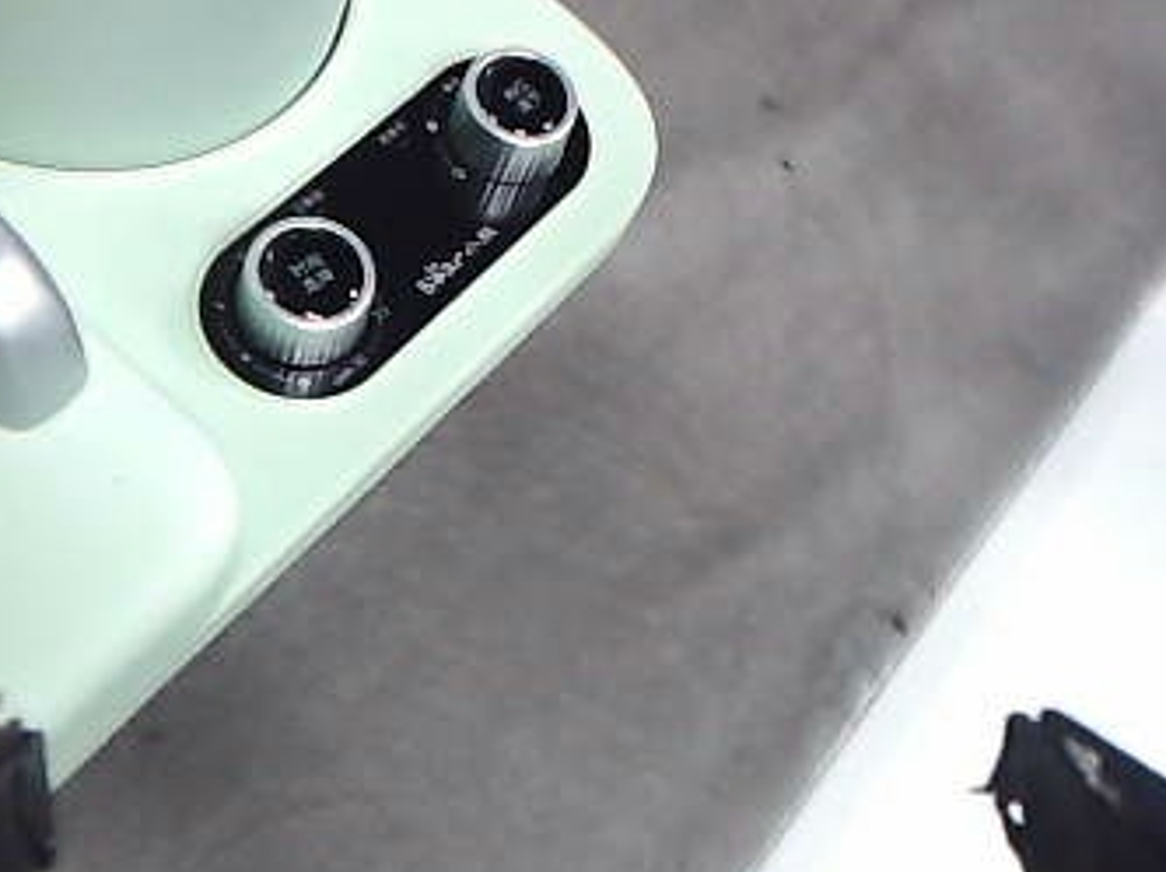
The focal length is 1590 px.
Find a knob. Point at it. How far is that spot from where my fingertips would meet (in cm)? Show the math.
Where the fingertips would meet: pixel (543, 768), depth ≈ 12.3 cm
Knob: pixel (306, 295), depth ≈ 39.1 cm
Ahead = object depth - fingertip depth = 39.1 - 12.3 = 26.8 cm
Right of the fingertips ≈ -5.6 cm
Down from the fingertips ≈ -5.2 cm
Distance = √(ahead² + right² + down²) = √(26.8² + (-5.6)² + (-5.2)²) = 27.9 cm
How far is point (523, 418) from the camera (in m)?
0.479
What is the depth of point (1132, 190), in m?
0.587
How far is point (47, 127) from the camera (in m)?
0.392
